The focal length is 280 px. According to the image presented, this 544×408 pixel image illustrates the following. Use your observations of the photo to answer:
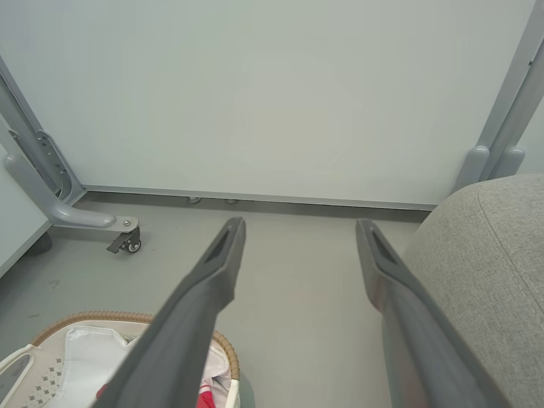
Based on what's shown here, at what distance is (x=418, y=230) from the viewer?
1.207 ft

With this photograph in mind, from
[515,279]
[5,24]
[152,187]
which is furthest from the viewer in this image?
[152,187]

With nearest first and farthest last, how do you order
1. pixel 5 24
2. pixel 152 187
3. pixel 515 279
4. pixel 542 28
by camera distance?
pixel 515 279, pixel 542 28, pixel 5 24, pixel 152 187

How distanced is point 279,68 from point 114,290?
0.56m

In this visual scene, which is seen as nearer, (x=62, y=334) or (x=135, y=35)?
(x=62, y=334)

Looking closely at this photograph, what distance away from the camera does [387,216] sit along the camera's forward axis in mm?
715

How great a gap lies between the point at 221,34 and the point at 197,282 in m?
0.50

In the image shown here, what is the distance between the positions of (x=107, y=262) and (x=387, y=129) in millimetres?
685

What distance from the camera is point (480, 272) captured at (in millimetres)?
231

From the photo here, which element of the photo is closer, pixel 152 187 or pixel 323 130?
pixel 323 130

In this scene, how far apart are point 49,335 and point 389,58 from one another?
0.66 meters

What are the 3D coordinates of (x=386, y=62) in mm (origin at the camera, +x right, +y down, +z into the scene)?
(191, -238, 449)

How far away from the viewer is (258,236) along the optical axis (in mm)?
695

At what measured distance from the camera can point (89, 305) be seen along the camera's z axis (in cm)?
58.6

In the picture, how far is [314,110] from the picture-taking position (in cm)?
52.4

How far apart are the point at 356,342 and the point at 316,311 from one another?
90 mm

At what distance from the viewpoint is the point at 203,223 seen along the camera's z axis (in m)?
0.74

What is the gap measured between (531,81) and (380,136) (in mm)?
259

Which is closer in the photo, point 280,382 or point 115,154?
point 280,382

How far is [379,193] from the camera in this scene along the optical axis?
0.63 meters

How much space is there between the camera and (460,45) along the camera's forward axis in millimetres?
412

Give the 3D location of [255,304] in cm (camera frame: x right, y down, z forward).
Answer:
(-3.1, 20.0, 55.7)

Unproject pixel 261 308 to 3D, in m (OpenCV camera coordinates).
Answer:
(-0.020, 0.206, 0.550)
